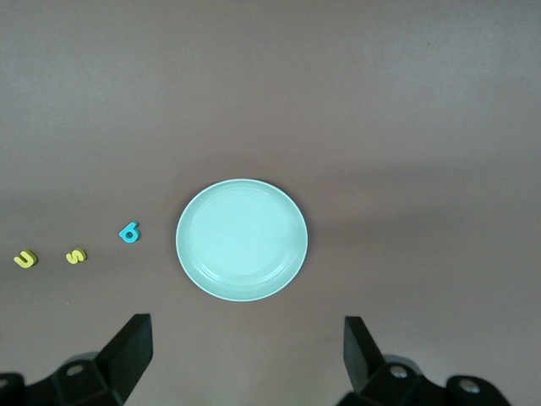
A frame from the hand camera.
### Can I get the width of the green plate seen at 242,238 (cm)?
19.9 centimetres

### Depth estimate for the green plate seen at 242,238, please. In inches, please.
20.2 inches

